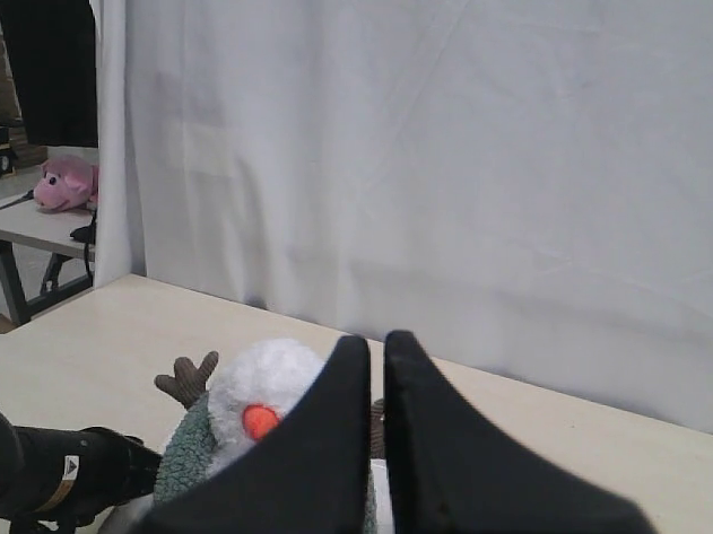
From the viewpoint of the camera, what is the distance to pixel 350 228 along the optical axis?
80.2 cm

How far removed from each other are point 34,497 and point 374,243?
1.716ft

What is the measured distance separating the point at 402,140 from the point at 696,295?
387mm

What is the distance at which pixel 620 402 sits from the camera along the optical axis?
0.715m

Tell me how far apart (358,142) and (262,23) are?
0.206 metres

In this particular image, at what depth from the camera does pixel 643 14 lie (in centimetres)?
56.6

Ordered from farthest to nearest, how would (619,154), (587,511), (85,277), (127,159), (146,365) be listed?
(85,277), (127,159), (146,365), (619,154), (587,511)

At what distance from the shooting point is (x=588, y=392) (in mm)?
730

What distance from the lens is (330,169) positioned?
2.570 ft

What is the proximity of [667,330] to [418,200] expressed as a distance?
0.333 meters

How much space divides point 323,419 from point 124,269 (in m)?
1.009

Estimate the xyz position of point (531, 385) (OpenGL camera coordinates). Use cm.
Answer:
(23.2, -15.7, -74.9)

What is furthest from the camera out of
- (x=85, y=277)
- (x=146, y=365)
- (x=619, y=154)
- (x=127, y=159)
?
(x=85, y=277)

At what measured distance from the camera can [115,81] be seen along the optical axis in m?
0.850

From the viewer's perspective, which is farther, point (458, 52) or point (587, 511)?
point (458, 52)

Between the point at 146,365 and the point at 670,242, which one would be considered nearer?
the point at 670,242

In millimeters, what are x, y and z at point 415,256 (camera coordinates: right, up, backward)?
(81, 14, -772)

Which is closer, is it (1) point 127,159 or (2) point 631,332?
(2) point 631,332

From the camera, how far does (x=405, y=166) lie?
2.406 ft

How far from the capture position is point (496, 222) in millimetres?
705

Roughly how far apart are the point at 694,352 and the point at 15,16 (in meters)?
1.288

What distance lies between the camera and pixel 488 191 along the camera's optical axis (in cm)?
69.6

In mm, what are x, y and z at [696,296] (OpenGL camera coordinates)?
(382, -33, -635)
